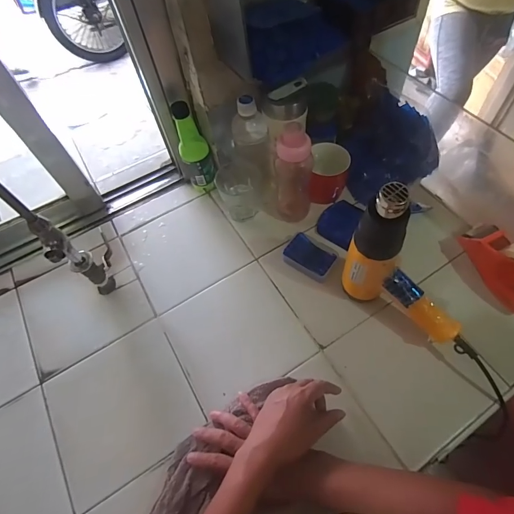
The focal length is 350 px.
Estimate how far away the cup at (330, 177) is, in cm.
67.6
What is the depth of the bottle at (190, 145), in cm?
67.3
